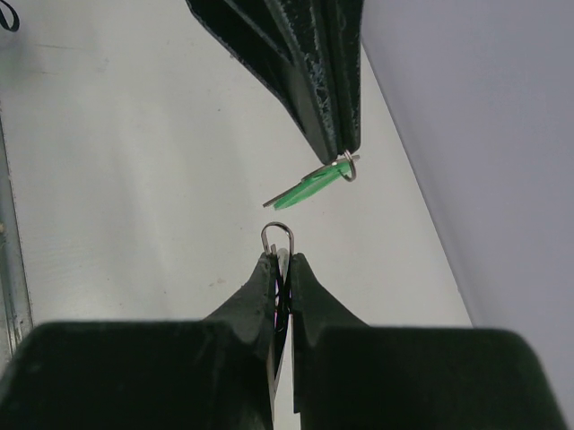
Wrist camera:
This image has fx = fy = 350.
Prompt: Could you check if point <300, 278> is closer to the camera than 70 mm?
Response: no

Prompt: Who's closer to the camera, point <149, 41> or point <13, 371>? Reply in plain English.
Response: Looks like point <13, 371>.

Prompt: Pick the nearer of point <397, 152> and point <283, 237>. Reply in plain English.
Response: Point <283, 237> is closest.

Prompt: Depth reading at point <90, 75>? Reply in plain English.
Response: Somewhere near 454 mm.

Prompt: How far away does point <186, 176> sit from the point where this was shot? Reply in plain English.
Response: 480 mm or so.

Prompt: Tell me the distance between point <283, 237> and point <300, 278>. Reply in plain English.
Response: It's about 423 mm.

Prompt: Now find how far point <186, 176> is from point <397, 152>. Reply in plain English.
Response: Estimated: 481 mm.

